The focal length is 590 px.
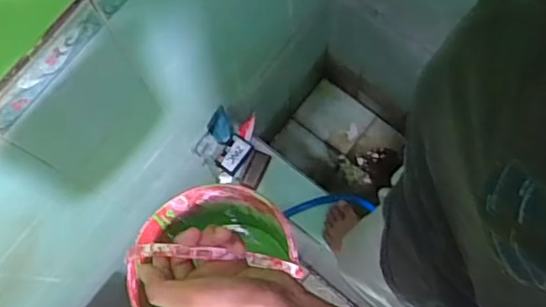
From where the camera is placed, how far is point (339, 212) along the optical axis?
4.885ft

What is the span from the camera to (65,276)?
1331 millimetres

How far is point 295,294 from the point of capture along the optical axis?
1.497 feet

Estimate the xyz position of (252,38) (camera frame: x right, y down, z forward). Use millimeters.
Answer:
(-47, -263, 1330)

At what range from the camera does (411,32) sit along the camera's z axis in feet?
5.17

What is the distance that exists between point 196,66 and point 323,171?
1.13 m

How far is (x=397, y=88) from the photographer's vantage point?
1.96 m

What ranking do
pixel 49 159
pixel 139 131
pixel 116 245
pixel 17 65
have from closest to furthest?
1. pixel 17 65
2. pixel 49 159
3. pixel 139 131
4. pixel 116 245

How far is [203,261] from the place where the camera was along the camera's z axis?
1.716 ft

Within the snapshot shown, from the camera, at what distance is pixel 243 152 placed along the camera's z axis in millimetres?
1523

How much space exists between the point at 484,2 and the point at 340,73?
173.1 centimetres

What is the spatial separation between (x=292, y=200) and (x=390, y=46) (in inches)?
22.45

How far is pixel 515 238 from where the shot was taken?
320mm

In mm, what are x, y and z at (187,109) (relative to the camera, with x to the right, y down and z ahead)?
(-188, -97, 1288)

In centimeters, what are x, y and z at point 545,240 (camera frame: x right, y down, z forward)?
(14.1, 4.5, 30.4)

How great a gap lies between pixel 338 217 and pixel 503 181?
116.4 cm

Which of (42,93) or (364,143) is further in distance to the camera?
(364,143)

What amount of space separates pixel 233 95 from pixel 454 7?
1.875 feet

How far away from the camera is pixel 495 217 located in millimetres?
335

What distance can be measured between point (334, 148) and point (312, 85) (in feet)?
0.84

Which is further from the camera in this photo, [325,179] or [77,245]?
[325,179]

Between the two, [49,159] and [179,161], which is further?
[179,161]

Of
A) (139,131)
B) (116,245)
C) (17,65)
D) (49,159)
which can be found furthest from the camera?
(116,245)
